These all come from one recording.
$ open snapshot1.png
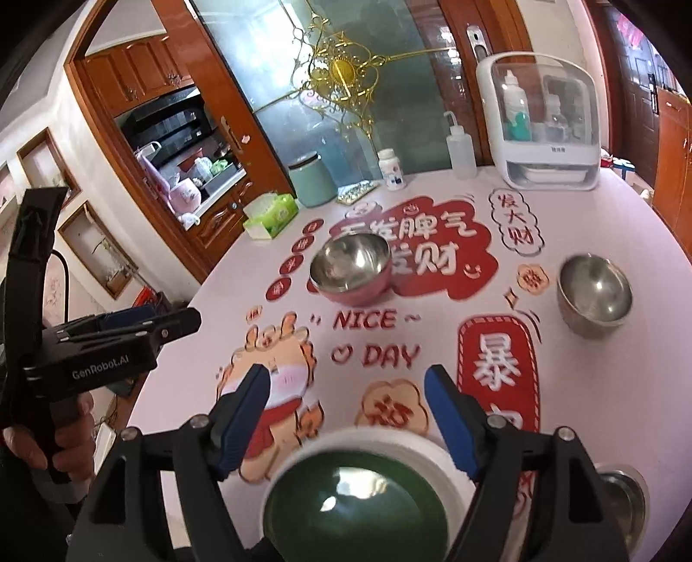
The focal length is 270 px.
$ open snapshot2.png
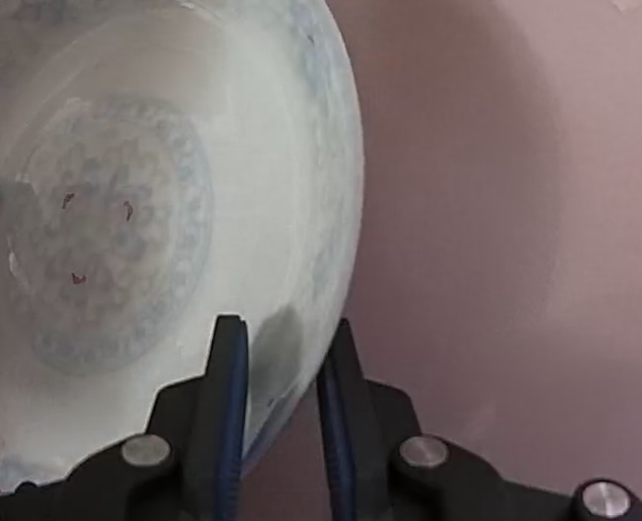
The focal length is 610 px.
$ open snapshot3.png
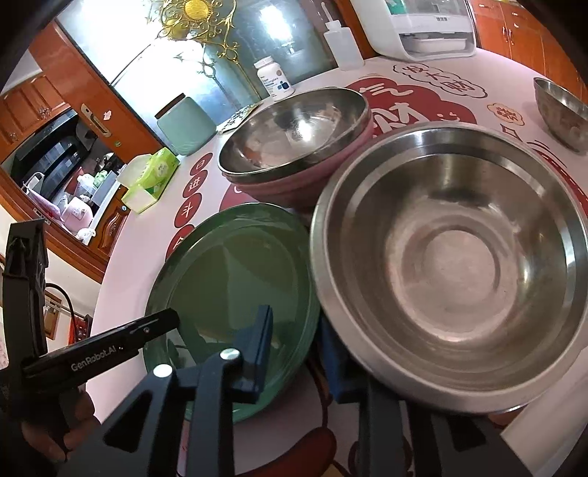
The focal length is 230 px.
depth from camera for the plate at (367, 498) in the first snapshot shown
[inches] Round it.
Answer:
~7 inches
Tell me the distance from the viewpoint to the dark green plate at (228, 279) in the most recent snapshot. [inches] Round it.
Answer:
~7 inches
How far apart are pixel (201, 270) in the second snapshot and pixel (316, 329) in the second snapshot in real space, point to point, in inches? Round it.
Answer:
~2 inches
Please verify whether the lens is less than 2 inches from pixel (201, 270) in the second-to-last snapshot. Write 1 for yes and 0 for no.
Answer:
0
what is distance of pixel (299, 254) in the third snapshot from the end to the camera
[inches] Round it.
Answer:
~22 inches
